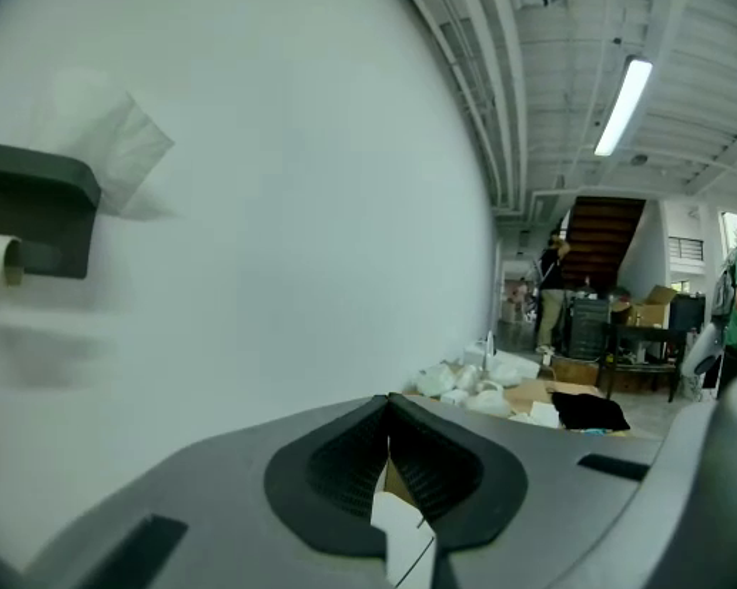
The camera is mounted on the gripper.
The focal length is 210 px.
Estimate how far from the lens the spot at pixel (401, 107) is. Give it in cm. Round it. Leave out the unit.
63
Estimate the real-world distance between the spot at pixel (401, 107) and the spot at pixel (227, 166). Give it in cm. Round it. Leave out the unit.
69
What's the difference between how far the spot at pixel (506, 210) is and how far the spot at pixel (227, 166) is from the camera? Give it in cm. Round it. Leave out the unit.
275
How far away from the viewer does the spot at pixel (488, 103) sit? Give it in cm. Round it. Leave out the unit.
124
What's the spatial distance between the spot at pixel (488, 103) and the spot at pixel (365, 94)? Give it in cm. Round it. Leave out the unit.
158
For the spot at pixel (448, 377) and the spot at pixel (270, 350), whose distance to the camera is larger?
spot at pixel (448, 377)
